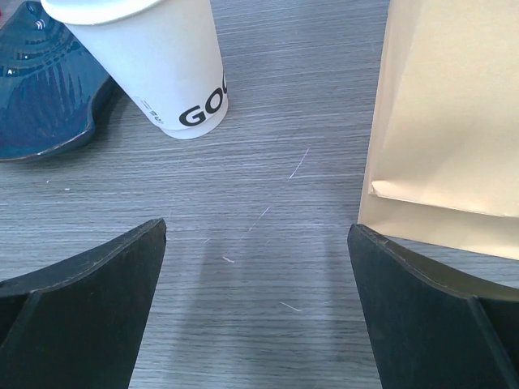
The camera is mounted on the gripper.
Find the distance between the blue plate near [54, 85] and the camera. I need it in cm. 28.6 centimetres
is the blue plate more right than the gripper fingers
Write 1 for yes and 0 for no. 0
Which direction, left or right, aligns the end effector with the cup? left
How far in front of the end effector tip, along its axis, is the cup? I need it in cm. 8.5 centimetres
